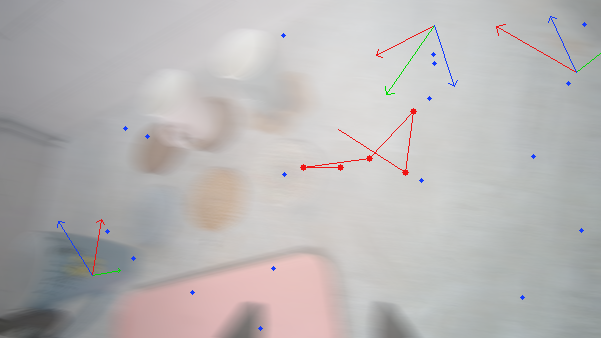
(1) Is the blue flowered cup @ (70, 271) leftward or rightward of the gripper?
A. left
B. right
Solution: A
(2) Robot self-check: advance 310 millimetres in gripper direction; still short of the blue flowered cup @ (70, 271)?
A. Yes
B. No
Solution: B
